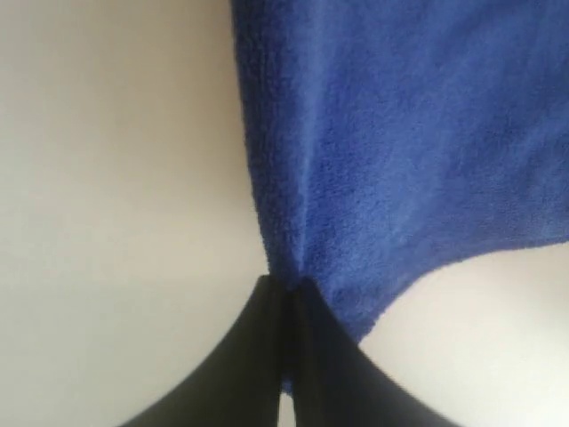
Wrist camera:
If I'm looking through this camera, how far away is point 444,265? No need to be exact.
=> approx. 195 mm
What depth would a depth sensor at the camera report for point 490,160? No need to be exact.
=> approx. 183 mm
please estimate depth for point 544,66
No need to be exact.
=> approx. 175 mm
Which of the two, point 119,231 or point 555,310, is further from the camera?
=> point 555,310
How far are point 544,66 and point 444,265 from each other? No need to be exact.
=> approx. 90 mm
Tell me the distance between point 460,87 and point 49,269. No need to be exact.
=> approx. 166 mm
